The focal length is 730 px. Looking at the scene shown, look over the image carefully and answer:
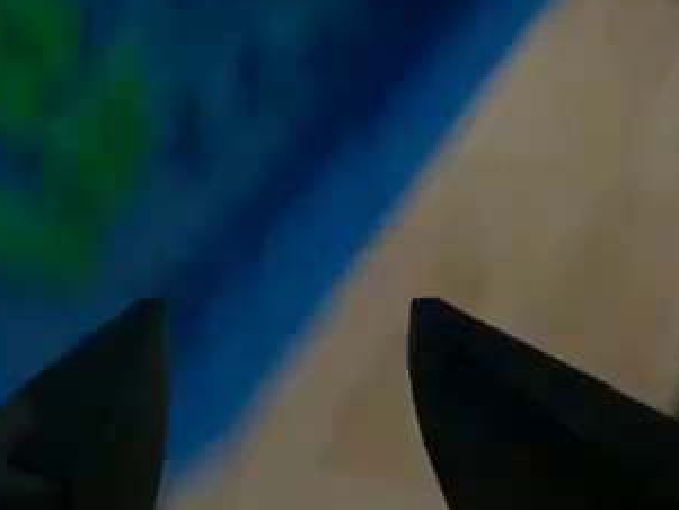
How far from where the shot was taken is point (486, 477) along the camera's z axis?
8.8 cm

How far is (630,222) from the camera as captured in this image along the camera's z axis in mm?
569

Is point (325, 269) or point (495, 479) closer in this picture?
point (495, 479)

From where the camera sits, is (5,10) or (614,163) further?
(614,163)

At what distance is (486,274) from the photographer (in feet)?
1.648

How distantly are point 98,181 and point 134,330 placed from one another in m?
0.319

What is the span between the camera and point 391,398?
450mm

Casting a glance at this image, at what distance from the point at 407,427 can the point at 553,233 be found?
0.181 meters

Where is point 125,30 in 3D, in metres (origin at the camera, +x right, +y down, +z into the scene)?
(-0.126, -0.132, 0.409)

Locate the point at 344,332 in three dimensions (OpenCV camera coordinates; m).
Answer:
(0.001, 0.046, 0.446)

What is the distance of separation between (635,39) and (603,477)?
625mm

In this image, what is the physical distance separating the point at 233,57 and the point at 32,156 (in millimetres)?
137

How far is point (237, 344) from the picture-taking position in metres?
0.212

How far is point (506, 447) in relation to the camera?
0.271ft

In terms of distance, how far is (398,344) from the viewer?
1.511 ft

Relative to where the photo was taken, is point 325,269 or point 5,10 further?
point 5,10

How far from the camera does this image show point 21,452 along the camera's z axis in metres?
0.060

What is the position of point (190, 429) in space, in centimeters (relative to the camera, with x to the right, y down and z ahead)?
(-4.1, 4.8, 19.9)

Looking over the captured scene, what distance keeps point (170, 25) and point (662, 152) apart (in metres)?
0.395

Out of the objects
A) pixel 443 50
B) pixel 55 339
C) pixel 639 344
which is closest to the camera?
pixel 443 50

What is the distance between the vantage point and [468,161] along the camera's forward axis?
0.518 m

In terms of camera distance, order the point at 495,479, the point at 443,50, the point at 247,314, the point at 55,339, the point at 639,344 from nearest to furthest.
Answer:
the point at 495,479
the point at 247,314
the point at 443,50
the point at 55,339
the point at 639,344

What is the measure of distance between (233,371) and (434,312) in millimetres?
115
